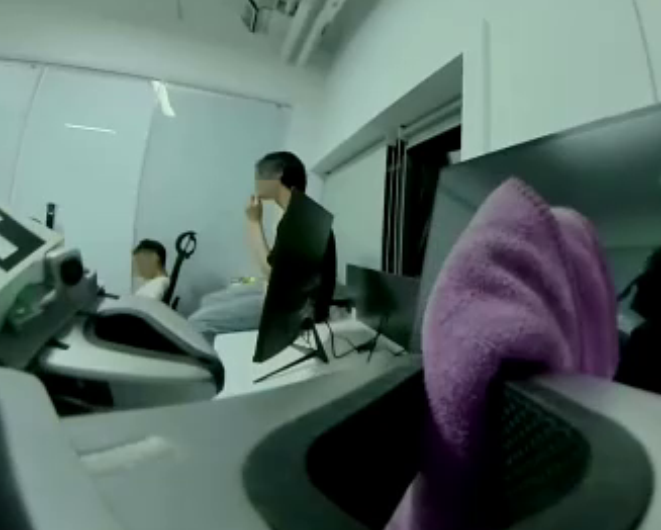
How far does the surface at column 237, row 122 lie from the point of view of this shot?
approx. 2.77 m

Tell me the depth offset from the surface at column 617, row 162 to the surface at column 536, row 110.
approx. 0.43 m

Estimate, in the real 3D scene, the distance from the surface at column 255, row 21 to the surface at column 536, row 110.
approx. 2.95 m

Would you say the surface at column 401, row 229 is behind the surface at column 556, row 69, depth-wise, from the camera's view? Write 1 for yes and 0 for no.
1

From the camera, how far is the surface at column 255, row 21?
approx. 2.46 m

